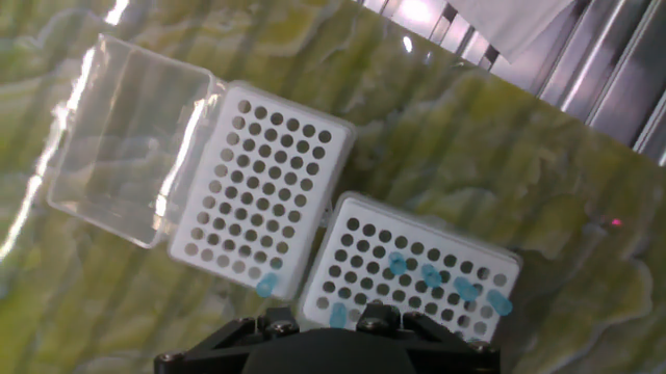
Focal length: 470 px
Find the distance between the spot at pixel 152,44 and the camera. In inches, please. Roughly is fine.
13 inches.
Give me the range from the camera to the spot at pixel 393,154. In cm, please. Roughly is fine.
33 centimetres.
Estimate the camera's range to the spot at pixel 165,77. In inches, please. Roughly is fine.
13 inches.
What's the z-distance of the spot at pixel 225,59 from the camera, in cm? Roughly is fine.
33 centimetres.
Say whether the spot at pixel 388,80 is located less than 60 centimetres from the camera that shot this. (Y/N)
Y.
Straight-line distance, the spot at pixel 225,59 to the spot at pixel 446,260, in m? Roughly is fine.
0.20 metres.
